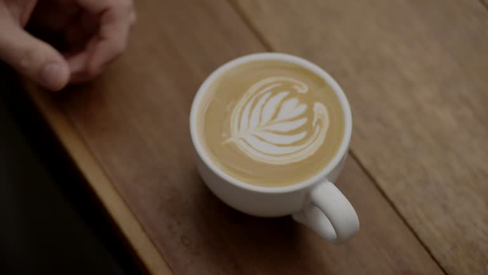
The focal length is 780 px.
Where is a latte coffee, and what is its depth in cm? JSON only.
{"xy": [271, 123], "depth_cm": 48.2}
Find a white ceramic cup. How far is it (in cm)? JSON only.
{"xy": [290, 198], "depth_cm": 45.7}
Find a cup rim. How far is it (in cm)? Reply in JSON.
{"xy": [281, 58], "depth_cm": 50.4}
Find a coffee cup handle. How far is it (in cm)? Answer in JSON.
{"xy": [329, 214], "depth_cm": 44.3}
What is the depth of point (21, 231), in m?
0.655
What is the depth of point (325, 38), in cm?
56.1
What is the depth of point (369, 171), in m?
0.518
